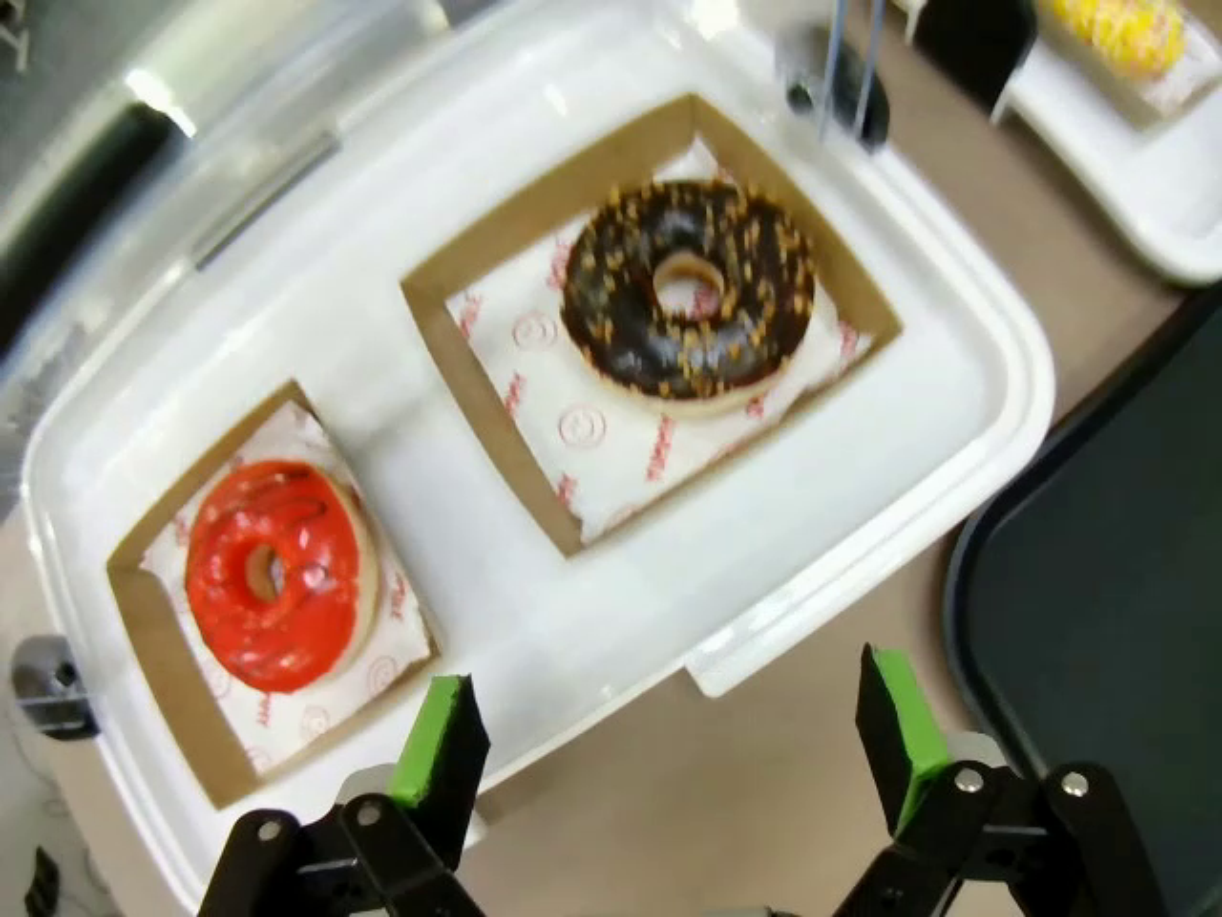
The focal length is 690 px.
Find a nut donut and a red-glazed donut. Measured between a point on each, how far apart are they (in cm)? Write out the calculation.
Nut donut: at (718, 234), depth ~ 23.7 cm
Red-glazed donut: at (281, 562), depth ~ 24.7 cm
Gap across the image ~ 20.6 cm
Depth gap = 24.7 - 23.7 = 1.0 cm
Straight-line distance = sqrt(gap across the image**2 + depth gap**2) = sqrt(20.6**2 + 1.0**2) = 20.6 cm
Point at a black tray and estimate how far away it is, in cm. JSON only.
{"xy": [1083, 577], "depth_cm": 22.9}
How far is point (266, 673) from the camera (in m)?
0.243
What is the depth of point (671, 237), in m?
0.240
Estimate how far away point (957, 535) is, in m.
0.242
